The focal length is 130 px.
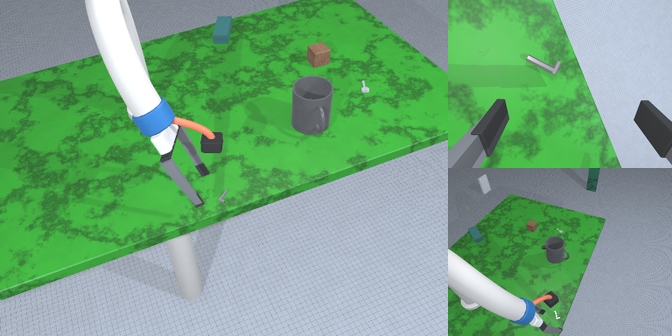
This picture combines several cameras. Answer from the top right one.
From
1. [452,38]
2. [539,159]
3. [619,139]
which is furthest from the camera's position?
[619,139]

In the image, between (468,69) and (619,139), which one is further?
(619,139)

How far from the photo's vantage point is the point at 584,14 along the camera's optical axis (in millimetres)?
1107

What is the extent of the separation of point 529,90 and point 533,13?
7.7 centimetres

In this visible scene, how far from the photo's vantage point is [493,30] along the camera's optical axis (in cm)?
11.9

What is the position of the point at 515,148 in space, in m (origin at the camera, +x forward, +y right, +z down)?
(0.130, -0.045, 0.067)

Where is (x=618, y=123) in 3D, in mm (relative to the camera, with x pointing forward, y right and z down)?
(1239, 570, 387)

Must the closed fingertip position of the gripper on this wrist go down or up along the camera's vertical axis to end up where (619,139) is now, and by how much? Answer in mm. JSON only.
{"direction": "down", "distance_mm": 537}

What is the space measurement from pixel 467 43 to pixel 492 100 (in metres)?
0.057

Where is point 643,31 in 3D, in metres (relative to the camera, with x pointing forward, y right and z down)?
(1.242, 0.827, -0.516)

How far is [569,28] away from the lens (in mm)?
1085

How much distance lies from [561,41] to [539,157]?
0.126 metres

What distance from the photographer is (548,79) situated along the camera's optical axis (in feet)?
0.437

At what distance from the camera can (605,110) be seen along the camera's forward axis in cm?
120.2

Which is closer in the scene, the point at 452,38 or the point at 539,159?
the point at 452,38

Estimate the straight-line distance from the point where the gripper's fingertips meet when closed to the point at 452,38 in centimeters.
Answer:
12.3

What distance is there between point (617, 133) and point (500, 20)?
1399mm

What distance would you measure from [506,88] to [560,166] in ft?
0.342

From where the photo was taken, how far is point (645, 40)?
1.252 meters

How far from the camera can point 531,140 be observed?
133 millimetres

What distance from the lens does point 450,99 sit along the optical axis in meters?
0.115

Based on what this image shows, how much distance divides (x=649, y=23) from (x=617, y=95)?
0.789 metres

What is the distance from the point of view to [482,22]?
0.117m

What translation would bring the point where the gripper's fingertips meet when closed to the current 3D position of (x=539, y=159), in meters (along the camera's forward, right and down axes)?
(0.043, -0.031, 0.062)

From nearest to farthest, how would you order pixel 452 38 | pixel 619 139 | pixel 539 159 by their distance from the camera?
pixel 452 38 → pixel 539 159 → pixel 619 139
